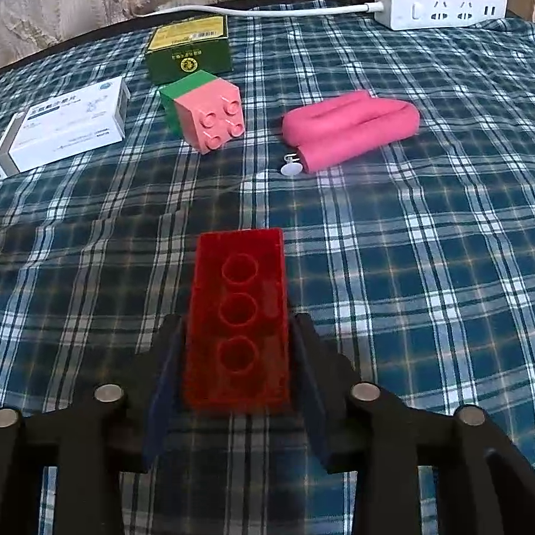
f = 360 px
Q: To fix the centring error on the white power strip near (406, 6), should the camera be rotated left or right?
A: right
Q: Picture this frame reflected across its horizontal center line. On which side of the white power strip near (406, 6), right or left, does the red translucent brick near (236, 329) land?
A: left
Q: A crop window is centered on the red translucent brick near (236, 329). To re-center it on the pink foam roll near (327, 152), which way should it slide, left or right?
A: right
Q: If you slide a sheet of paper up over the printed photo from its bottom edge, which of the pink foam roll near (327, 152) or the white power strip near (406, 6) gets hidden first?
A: the pink foam roll
